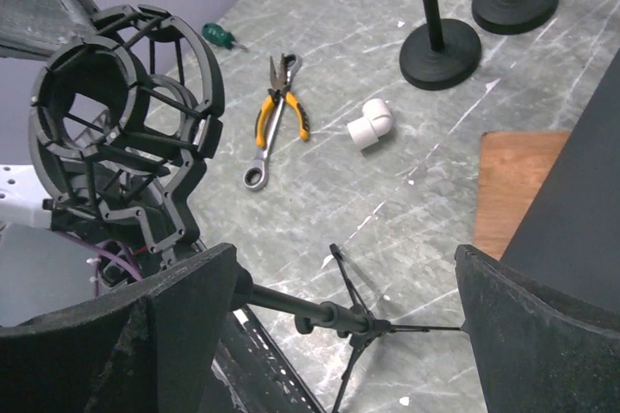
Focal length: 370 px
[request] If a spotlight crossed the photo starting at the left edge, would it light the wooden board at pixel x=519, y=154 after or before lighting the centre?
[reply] After.
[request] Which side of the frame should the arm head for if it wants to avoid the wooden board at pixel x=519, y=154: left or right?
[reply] Left.
